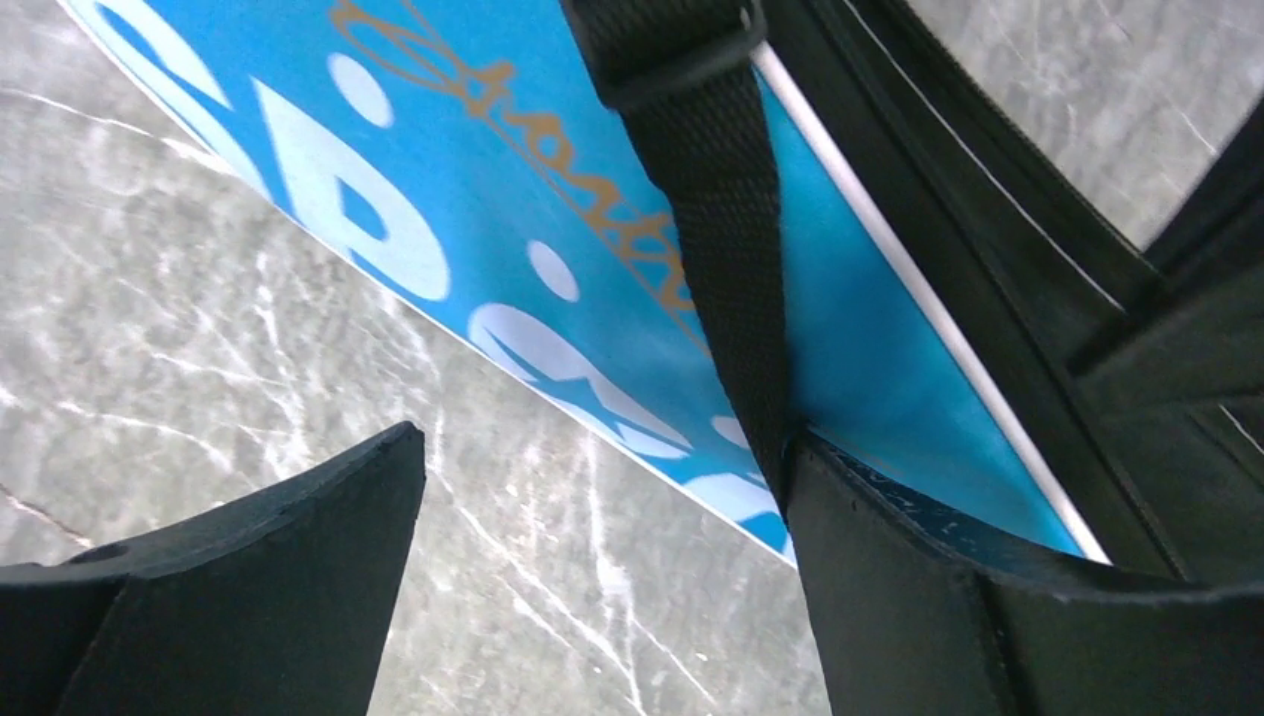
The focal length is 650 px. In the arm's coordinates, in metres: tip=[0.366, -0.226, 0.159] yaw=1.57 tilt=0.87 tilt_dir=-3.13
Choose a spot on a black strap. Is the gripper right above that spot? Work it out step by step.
Black strap: at (665, 51)
Going straight down, the gripper lands at: (623, 394)
Gap right in the picture ≈ 0.012 m
Gap up in the picture ≈ 0.061 m
Picture right, in the arm's axes = (cos(yaw), sin(yaw)) = (cos(1.57), sin(1.57)) = (0.001, 1.000)
Picture up, in the arm's axes = (-sin(yaw), cos(yaw)) = (-1.000, 0.001)
Move = gap right × picture right + gap up × picture up = 0.012 × (0.001, 1.000) + 0.061 × (-1.000, 0.001) = (-0.061, 0.012) m
New position = tip + move = (0.366, -0.226) + (-0.061, 0.012) = (0.305, -0.214) m
Length of the move = √((-0.061)² + 0.012²) = 0.062 m
Lined up (within 0.02 m)? 0.062 ≥ 0.02, so no
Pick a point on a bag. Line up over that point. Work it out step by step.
Bag: at (783, 264)
Going straight down, the gripper lands at: (623, 394)
Gap right in the picture ≈ 0.032 m
Gap up in the picture ≈ 0.034 m
Picture right, in the arm's axes = (cos(yaw), sin(yaw)) = (cos(1.57), sin(1.57)) = (0.001, 1.000)
Picture up, in the arm's axes = (-sin(yaw), cos(yaw)) = (-1.000, 0.001)
Move = gap right × picture right + gap up × picture up = 0.032 × (0.001, 1.000) + 0.034 × (-1.000, 0.001) = (-0.034, 0.032) m
New position = tip + move = (0.366, -0.226) + (-0.034, 0.032) = (0.332, -0.194) m
Length of the move = √((-0.034)² + 0.032²) = 0.047 m
Lined up before moving (within 0.02 m)? 0.047 ≥ 0.02, so no
